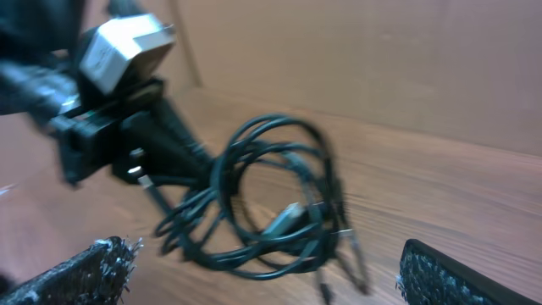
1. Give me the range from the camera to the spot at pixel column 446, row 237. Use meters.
That's 0.434 meters.
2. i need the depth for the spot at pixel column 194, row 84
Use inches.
It's 45.2 inches away.
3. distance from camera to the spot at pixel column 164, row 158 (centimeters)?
Roughly 20.4 centimeters from the viewpoint.
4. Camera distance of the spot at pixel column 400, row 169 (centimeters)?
That's 57.0 centimeters.
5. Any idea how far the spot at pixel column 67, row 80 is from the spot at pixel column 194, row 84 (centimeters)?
Somewhere around 97.6 centimeters.
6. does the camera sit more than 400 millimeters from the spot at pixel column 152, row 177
No
